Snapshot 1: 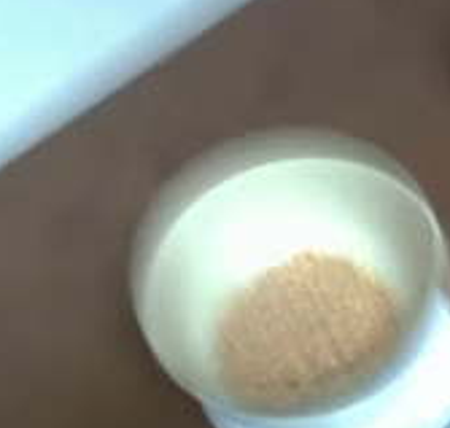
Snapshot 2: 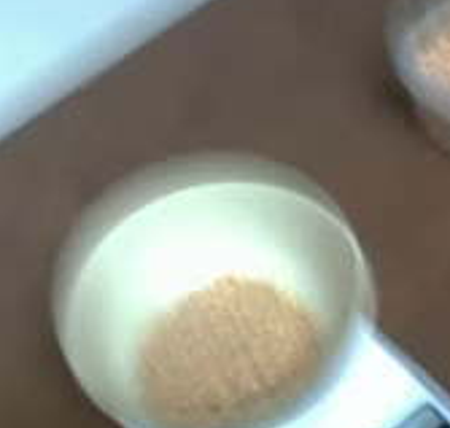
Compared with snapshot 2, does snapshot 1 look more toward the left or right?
left
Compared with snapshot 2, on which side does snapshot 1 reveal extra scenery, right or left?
left
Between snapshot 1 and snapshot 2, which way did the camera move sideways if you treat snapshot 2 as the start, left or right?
left
